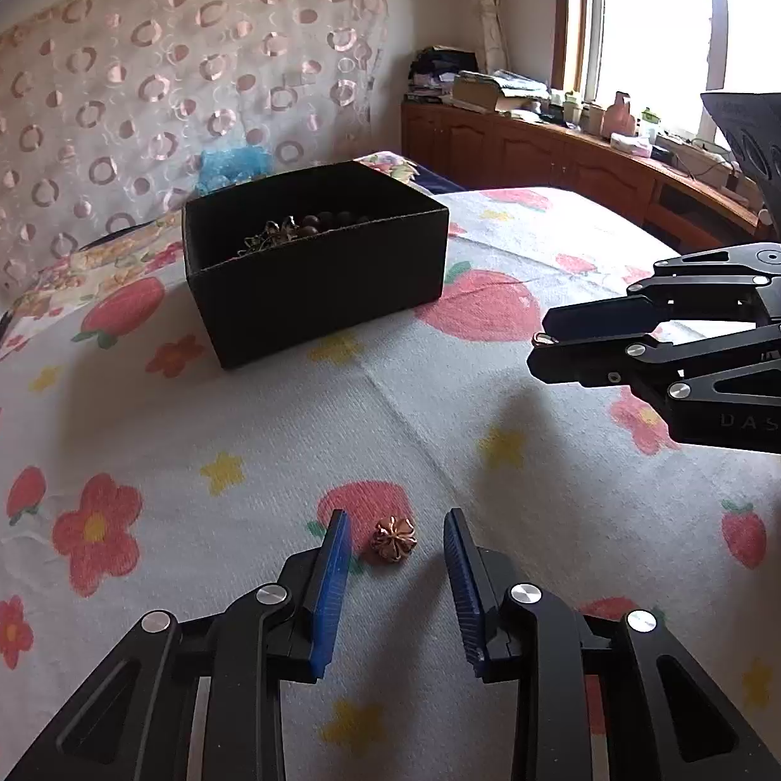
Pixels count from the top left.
Tell me if the small rose-gold flower earring would slide into a 0.03 meters opening without touching the sides. True or false? -> True.
Find which of the small rose-gold flower earring and the open black box lies farther from the camera. -> Between the small rose-gold flower earring and the open black box, the more distant from the lens is the open black box.
Give me the depth of the wooden cabinet. Roughly is fine. -> Relative to the camera, the wooden cabinet sits at a depth of 1.23 meters.
Depth of the pale cloth from the viewer? Roughly is fine. -> The camera sees the pale cloth at a depth of 0.15 meters.
